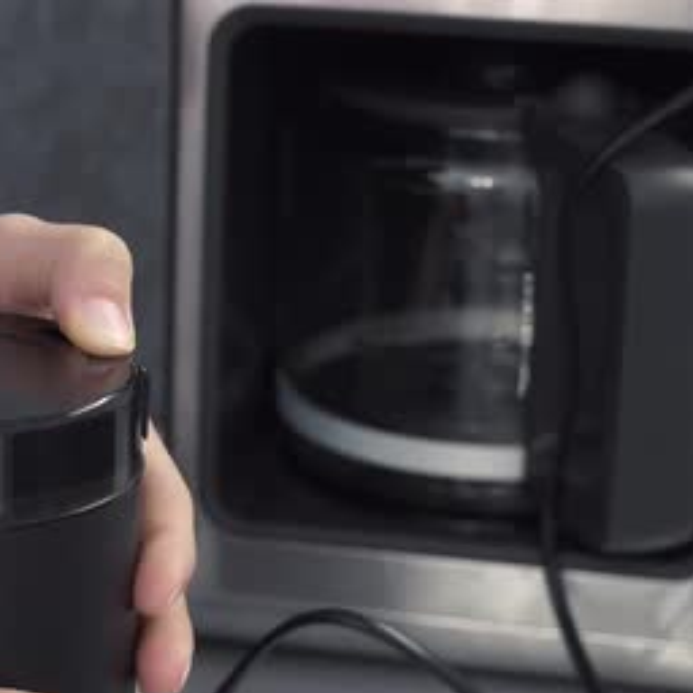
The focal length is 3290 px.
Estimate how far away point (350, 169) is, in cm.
114.6
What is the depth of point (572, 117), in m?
1.077
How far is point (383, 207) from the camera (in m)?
1.142
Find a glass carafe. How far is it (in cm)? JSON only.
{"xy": [412, 299], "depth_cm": 114.6}
